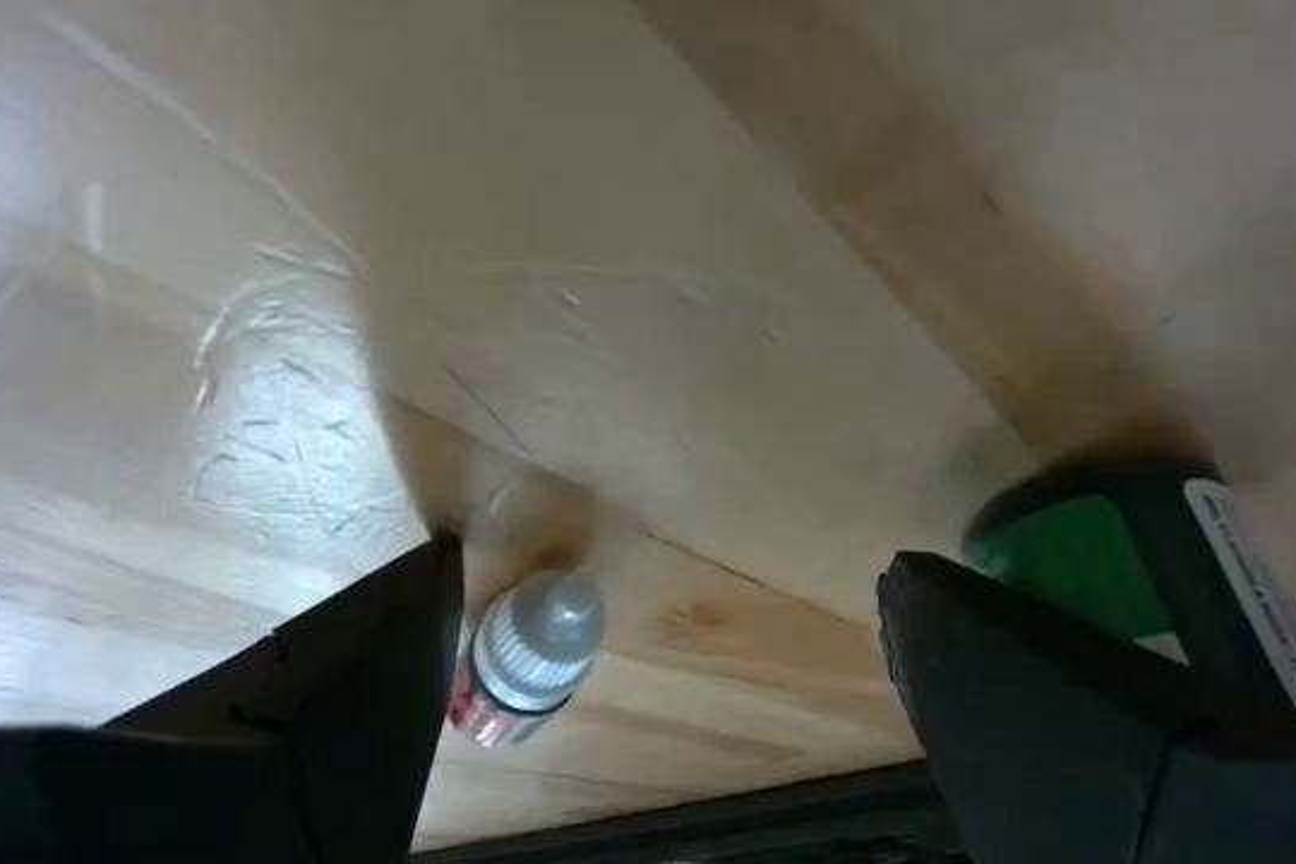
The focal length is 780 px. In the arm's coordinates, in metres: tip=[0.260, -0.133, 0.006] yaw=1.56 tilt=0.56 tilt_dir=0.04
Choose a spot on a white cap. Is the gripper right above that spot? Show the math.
White cap: pixel (524, 654)
Spot straight below the gripper: (675, 547)
Gap right in the picture ≈ -0.022 m
Gap up in the picture ≈ -0.005 m
Picture right, in the arm's axes = (cos(yaw), sin(yaw)) = (cos(1.56), sin(1.56)) = (0.011, 1.000)
Picture up, in the arm's axes = (-sin(yaw), cos(yaw)) = (-1.000, 0.011)
Move = gap right × picture right + gap up × picture up = -0.022 × (0.011, 1.000) + (-0.005) × (-1.000, 0.011) = (0.005, -0.022) m
Target = tip + move = (0.260, -0.133) + (0.005, -0.022) = (0.265, -0.155) m
Length of the move = √(0.005² + (-0.022)²) = 0.023 m
Lined up (within 0.02 m)? 0.023 ≥ 0.02, so no
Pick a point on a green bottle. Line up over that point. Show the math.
Green bottle: pixel (1131, 577)
Spot straight below the gripper: (675, 547)
Gap right in the picture ≈ 0.056 m
Gap up in the picture ≈ 0.011 m (as if seen from straight overhead; perspective puts the point's pixel below the landing spot)
Picture right, in the arm's axes = (cos(yaw), sin(yaw)) = (cos(1.56), sin(1.56)) = (0.011, 1.000)
Picture up, in the arm's axes = (-sin(yaw), cos(yaw)) = (-1.000, 0.011)
Move = gap right × picture right + gap up × picture up = 0.056 × (0.011, 1.000) + 0.011 × (-1.000, 0.011) = (-0.010, 0.056) m
Target = tip + move = (0.260, -0.133) + (-0.010, 0.056) = (0.250, -0.077) m
Length of the move = √((-0.010)² + 0.056²) = 0.057 m
Lined up already (within 0.02 m)? 0.057 ≥ 0.02, so no
